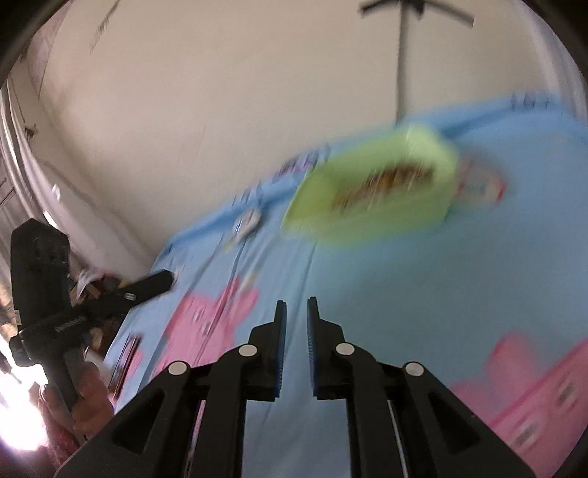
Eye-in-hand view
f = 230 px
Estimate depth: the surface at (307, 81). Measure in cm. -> 30.4 centimeters.
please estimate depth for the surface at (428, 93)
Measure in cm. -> 26.0 centimeters.
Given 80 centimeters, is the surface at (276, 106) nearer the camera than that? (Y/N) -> Y.
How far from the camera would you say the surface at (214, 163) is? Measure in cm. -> 46.1 centimeters.
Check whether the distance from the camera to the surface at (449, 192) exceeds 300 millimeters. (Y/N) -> N.
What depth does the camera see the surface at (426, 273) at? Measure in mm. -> 157 millimeters.
